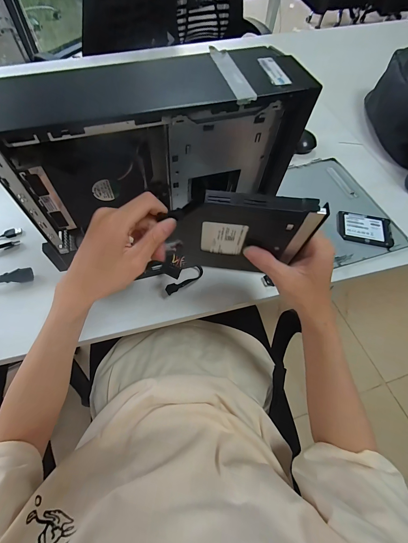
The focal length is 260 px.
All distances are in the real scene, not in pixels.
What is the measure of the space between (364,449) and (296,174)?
0.524 meters

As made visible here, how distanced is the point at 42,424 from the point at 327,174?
714 millimetres

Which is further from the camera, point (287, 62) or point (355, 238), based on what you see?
point (355, 238)

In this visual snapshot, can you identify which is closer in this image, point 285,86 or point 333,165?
point 285,86

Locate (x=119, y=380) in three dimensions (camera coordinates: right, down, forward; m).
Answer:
(-0.161, 0.201, 0.464)

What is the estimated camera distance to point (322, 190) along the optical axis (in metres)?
0.591

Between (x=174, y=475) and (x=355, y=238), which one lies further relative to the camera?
(x=355, y=238)

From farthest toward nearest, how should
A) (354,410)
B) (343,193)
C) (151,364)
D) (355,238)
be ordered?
(343,193) → (355,238) → (151,364) → (354,410)

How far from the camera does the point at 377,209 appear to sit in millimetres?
573

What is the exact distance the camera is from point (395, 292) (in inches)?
51.33

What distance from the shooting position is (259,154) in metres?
0.324

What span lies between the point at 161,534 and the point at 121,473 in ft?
0.358

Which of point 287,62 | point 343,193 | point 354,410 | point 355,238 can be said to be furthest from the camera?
point 343,193

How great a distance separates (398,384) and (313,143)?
1.040 meters

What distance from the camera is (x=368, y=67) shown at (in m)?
0.831

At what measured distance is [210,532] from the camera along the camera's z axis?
0.819 feet

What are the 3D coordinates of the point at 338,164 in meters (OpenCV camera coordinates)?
(0.313, -0.257, 0.637)

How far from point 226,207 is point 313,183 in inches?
17.84

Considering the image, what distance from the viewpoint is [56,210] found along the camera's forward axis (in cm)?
28.9

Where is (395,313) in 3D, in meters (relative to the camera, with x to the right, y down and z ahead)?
(0.873, 0.192, 1.277)

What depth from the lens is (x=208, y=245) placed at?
0.982ft

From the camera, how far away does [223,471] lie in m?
0.328

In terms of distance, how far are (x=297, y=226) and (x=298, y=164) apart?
1.511 ft
